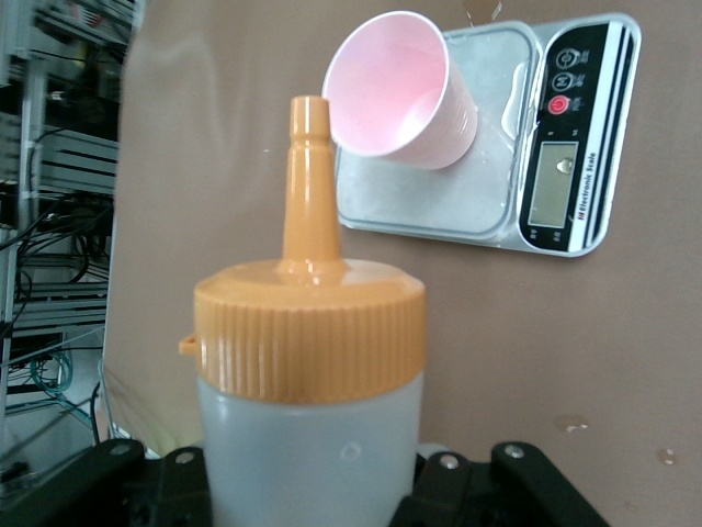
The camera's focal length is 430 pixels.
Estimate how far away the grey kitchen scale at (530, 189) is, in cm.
27.7
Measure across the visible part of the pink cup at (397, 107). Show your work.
Actual span ≈ 8.6 cm
Edges: (361, 25), (424, 167)
Apparent span = sqrt((424 - 361)^2 + (167 - 25)^2) = 155 px
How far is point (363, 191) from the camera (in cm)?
32.9
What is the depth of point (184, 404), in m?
0.516
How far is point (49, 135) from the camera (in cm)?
109.4
